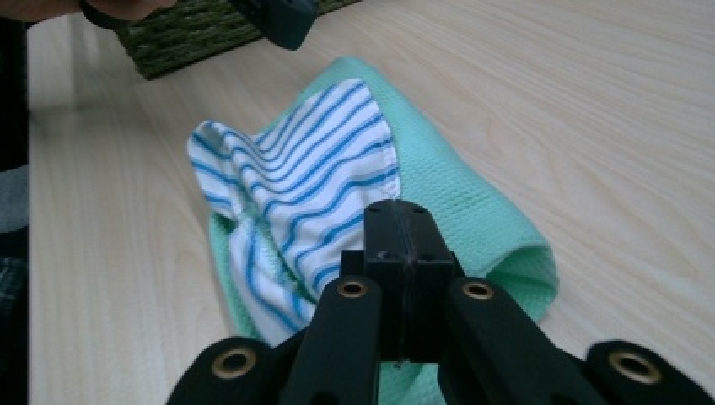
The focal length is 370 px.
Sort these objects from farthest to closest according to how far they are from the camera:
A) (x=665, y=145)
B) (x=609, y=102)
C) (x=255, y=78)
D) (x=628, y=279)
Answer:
1. (x=255, y=78)
2. (x=609, y=102)
3. (x=665, y=145)
4. (x=628, y=279)

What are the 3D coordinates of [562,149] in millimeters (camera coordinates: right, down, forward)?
(109, -29, 192)

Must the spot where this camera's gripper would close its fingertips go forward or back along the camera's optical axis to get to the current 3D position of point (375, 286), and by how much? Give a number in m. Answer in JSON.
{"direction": "back", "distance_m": 0.044}

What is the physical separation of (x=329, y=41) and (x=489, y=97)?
0.148 m

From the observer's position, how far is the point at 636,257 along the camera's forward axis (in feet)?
0.488

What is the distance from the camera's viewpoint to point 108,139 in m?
0.254

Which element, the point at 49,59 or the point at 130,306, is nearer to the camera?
the point at 130,306

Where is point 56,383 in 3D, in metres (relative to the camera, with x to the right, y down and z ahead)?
(-0.120, 0.072, 0.145)

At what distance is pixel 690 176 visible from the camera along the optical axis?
171mm

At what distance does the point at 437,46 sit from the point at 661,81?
143 millimetres

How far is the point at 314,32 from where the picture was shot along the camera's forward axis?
32.0cm

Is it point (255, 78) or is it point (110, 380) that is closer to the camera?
point (110, 380)

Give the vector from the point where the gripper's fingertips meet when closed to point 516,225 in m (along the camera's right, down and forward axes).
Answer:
(0.045, -0.001, 0.010)

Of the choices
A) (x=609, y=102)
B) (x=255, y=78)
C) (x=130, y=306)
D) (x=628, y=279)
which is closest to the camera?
(x=628, y=279)

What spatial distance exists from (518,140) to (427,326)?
159mm

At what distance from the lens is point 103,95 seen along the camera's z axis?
0.296 metres

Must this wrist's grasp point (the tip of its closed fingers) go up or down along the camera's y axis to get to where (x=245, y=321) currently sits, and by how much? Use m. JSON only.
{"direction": "down", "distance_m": 0.039}

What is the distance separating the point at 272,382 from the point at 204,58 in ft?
1.056

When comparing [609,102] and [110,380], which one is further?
[609,102]

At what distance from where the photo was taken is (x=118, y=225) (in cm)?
19.8

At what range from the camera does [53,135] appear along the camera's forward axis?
267 millimetres

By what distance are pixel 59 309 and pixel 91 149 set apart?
12.6cm

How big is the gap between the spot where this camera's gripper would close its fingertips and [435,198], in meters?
0.033

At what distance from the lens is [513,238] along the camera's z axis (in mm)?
118

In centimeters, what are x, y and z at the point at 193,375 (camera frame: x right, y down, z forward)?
(-2.3, 2.4, 5.1)

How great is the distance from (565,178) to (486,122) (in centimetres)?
5.6

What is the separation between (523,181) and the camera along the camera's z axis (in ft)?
0.597
